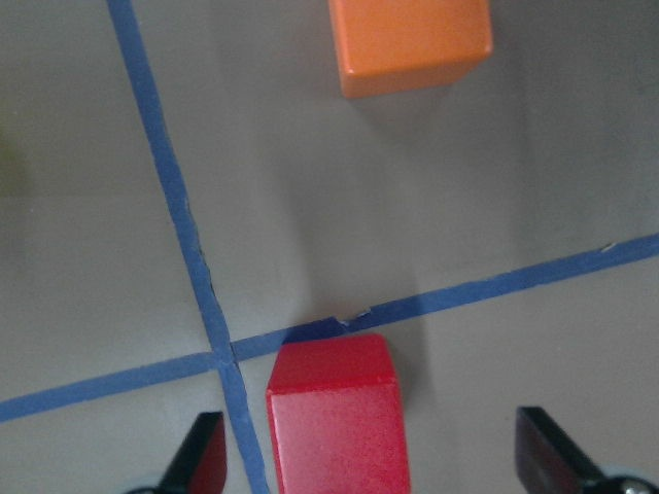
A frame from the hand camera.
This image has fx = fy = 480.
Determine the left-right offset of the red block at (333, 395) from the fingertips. Roughly 11 mm to the left.
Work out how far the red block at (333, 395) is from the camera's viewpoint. Around 171 mm.
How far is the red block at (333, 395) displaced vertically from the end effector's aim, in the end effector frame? Target offset 4 mm up.
